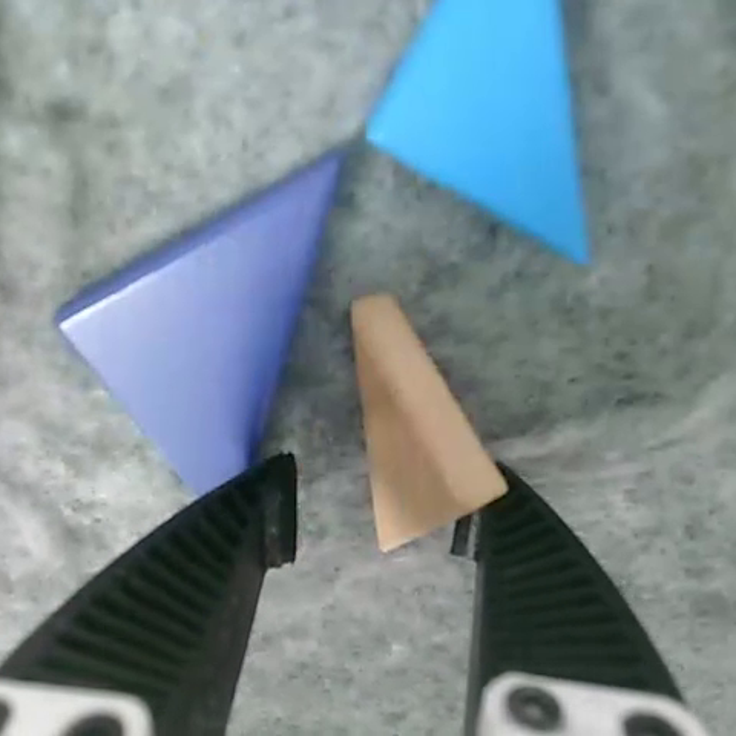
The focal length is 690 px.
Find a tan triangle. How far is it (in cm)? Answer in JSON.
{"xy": [433, 471], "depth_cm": 9.8}
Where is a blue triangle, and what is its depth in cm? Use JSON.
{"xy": [476, 111], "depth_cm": 8.3}
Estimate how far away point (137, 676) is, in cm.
8.0
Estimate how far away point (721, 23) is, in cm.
8.4
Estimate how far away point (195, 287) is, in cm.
9.9
